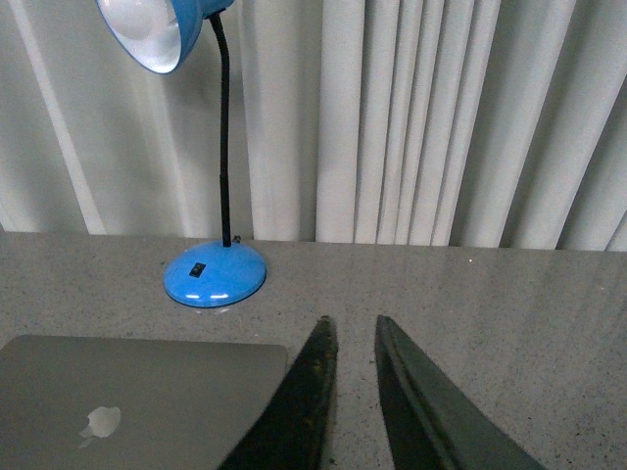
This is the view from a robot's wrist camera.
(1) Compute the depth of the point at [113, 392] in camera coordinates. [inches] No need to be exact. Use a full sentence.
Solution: The distance between the lens and the point at [113, 392] is 15 inches.
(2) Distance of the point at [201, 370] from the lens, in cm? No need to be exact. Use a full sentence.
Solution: The estimated depth of the point at [201, 370] from the camera is 39 centimeters.
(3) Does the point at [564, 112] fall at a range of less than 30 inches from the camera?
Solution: Yes
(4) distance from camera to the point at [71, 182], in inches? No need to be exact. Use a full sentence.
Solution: In camera coordinates, the point at [71, 182] has a depth of 25 inches.
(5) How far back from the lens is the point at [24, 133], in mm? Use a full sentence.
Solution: Measured from the camera, the point at [24, 133] is 584 millimeters away.
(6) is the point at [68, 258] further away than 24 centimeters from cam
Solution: Yes
